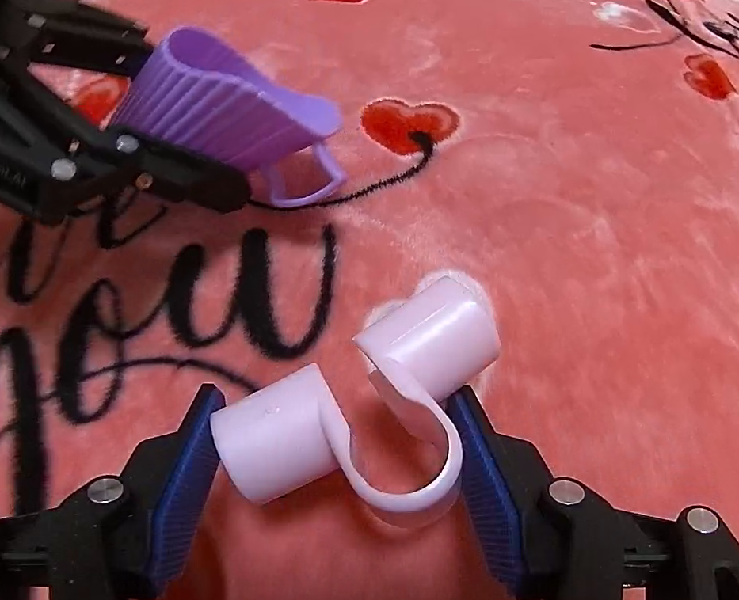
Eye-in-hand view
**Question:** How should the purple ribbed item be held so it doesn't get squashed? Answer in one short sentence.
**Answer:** Grip it lightly by its ribbed sides, since its thin walls look flexible.

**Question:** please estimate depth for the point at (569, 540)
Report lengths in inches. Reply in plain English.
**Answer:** Measured from the camera, the point at (569, 540) is 2.7 inches away.

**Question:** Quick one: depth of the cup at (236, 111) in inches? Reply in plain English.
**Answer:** The cup at (236, 111) has a depth from the camera of 5.7 inches.

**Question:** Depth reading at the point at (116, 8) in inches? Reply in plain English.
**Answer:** The camera depth at the point at (116, 8) is 16.6 inches.

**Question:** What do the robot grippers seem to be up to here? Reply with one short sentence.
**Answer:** Two grippers seem to be handling objects over a blanket, one holding a purple ribbed cup and the other around a pale pink plastic piece.

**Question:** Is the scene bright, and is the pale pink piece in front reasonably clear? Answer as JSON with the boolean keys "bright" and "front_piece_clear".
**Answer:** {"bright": true, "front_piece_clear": true}

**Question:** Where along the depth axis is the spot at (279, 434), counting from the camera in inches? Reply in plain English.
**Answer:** From the lens, the spot at (279, 434) is about 4.0 inches away.

